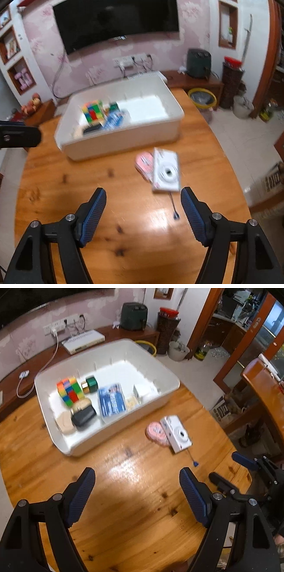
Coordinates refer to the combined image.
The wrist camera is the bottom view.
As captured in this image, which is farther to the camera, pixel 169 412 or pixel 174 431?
pixel 169 412

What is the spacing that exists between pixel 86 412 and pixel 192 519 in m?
0.345

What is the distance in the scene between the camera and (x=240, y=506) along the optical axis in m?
0.059

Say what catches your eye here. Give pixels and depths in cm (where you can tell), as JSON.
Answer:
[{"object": "white bin", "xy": [83, 449]}, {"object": "white box", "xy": [141, 391], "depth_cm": 32.9}, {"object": "wooden counter", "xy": [271, 393]}, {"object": "gold cap", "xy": [85, 387], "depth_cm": 31.0}, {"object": "black case", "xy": [83, 419], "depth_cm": 26.4}, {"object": "colour cube", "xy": [69, 391], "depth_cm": 26.7}]

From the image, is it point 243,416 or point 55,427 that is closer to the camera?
point 55,427

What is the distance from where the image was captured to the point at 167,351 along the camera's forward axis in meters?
1.409

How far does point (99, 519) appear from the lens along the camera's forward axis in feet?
0.726

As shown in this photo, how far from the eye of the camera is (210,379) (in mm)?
1410

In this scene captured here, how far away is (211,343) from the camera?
138.3 cm

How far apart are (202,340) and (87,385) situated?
1.689 m

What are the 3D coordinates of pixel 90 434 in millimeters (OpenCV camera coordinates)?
(-85, 7, 209)

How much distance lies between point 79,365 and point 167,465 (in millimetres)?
348

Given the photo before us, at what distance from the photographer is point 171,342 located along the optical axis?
1.322 meters

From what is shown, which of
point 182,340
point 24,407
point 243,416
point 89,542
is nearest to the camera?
point 89,542

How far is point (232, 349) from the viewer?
1.815 metres

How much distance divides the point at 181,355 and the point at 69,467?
5.084ft

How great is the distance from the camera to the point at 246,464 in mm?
154

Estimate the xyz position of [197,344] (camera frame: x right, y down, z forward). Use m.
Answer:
(0.677, -1.033, 1.285)
